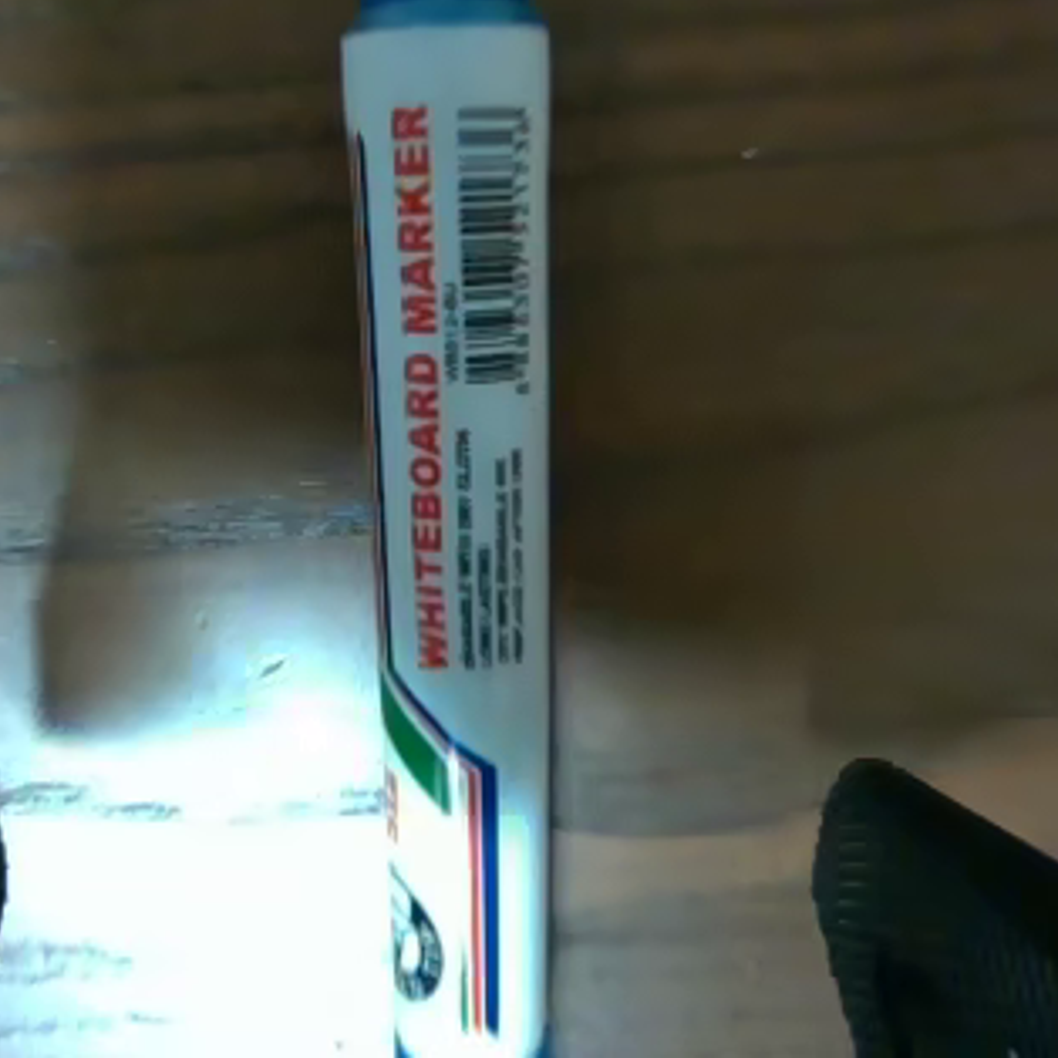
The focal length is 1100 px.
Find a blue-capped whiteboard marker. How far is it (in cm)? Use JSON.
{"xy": [449, 42], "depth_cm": 7.9}
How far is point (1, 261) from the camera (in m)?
0.099
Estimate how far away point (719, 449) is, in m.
0.101
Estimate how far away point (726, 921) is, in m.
0.114
